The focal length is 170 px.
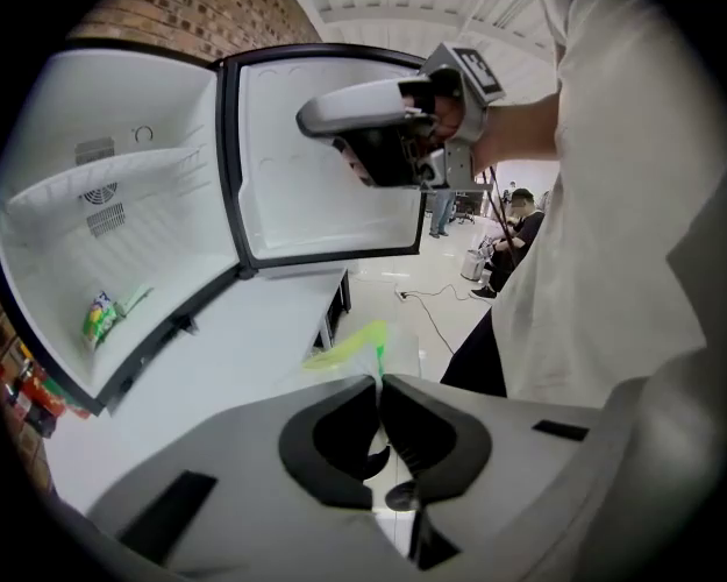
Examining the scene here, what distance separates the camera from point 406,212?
328 millimetres

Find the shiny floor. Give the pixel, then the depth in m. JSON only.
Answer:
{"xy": [439, 303], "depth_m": 1.509}

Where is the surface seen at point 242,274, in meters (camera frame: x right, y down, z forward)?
(-0.276, -0.038, 0.358)

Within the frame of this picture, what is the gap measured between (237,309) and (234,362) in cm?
11.3

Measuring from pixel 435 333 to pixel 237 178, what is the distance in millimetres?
1360

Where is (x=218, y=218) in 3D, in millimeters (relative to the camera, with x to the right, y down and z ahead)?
(-306, -151, 295)

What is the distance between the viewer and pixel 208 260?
0.315 m

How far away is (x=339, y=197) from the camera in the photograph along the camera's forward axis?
31.0 centimetres

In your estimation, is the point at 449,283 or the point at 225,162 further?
the point at 449,283

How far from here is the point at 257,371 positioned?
0.220 m

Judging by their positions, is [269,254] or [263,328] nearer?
[263,328]

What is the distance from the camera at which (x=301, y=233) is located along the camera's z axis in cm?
33.7

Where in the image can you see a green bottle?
(349, 345)

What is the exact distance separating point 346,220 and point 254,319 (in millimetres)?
255

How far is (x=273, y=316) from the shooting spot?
30.2cm

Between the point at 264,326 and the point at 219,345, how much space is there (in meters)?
0.082

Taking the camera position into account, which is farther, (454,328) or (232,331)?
(454,328)

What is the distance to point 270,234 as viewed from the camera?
327 millimetres

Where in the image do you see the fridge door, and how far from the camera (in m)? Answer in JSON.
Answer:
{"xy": [329, 156], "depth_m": 0.268}

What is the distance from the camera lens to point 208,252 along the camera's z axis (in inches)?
13.33
